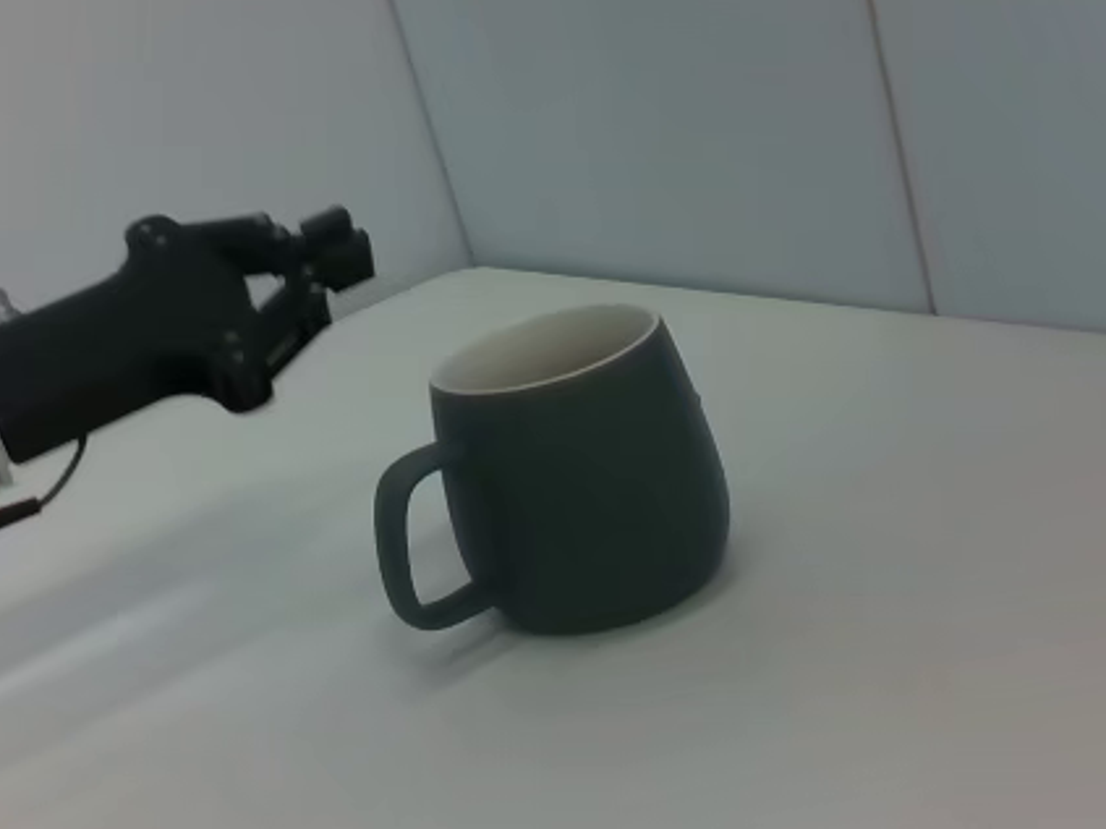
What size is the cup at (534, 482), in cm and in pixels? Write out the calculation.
Actual size ≈ 11.5 cm
Opposite edges: (376, 522), (711, 439)
Size in pixels = √((711 − 376)² + (522 − 439)²) = 345 px
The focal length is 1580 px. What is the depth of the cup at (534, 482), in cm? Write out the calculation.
Depth = focal length × actual size ÷ size in pixels = 1580 × 11.5 ÷ 345 = 52.7 cm
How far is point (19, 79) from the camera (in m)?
0.88
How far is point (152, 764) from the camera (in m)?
0.52
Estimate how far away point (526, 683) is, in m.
0.50
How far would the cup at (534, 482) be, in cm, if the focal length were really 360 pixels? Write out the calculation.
Depth = focal length × actual size ÷ size in pixels = 360 × 11.5 ÷ 345 = 12.0 cm
